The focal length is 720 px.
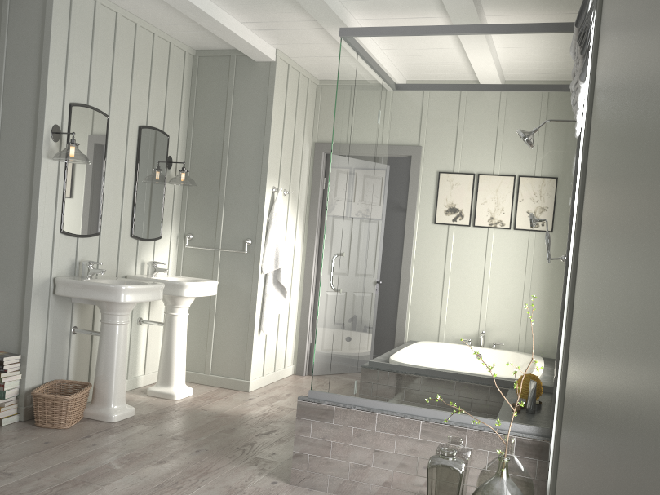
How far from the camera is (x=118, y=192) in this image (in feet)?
16.9

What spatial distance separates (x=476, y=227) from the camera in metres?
3.48

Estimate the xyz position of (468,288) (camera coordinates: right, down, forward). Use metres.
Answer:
(0.66, 0.20, 3.49)

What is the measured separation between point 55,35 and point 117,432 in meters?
2.47

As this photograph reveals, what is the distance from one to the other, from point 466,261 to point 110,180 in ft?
9.06

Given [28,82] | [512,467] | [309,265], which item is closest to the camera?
[512,467]

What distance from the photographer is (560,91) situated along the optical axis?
3383 mm

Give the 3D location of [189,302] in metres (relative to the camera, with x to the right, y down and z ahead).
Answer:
(-1.06, 0.42, 5.41)

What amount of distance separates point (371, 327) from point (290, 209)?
288 centimetres

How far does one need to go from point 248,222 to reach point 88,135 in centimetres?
155

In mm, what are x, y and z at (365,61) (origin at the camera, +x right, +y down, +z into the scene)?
(180, -936, 3665)

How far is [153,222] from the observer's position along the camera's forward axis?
5.62 m

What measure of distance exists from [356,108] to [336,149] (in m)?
0.23

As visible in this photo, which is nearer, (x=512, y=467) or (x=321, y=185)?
(x=512, y=467)

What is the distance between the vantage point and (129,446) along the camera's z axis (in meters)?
4.08

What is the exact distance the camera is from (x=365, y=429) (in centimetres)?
358

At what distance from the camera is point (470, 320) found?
11.4 ft

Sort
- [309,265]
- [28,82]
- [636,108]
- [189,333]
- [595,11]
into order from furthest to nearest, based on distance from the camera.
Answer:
[309,265] > [189,333] > [28,82] > [595,11] > [636,108]

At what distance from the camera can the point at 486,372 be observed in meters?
3.45

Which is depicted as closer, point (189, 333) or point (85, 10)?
point (85, 10)

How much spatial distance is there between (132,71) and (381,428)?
3.21 m

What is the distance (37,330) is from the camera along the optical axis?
4.45 m

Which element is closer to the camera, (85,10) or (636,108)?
(636,108)
